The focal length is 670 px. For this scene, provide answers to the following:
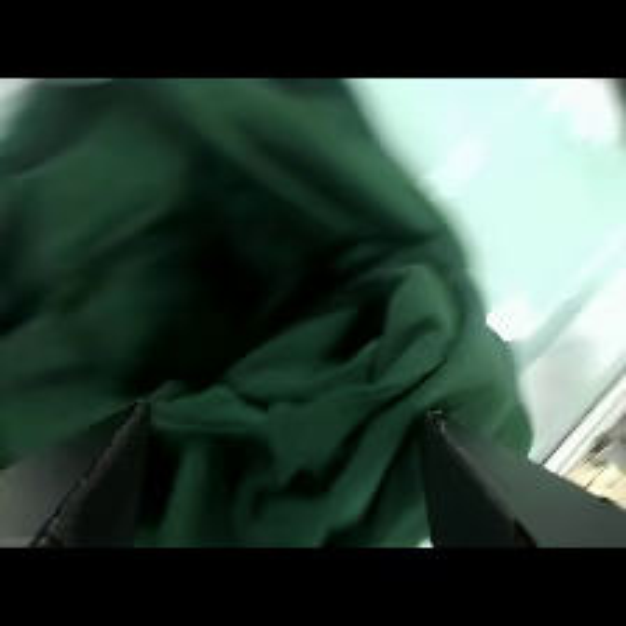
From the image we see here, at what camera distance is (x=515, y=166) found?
1.348 feet

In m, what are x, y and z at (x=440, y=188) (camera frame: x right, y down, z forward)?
(0.084, -0.077, 0.380)

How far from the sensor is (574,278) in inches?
17.43

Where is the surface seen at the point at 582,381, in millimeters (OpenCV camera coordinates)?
(190, 38, 439)

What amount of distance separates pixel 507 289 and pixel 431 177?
8.7cm

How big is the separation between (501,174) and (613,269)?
125 mm

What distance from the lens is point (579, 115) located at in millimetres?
440

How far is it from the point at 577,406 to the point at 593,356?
38mm

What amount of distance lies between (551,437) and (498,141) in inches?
7.37

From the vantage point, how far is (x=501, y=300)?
1.332 ft

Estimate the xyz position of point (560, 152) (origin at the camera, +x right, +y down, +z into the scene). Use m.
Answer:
(0.172, -0.110, 0.431)

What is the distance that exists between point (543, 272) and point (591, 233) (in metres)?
0.057

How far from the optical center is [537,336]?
16.60 inches

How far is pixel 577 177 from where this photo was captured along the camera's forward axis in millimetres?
442

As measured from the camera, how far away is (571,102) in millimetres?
436

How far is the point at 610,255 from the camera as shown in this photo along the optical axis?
46.4 cm

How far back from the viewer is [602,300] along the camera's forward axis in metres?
0.456

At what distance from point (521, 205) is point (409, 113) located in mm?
99
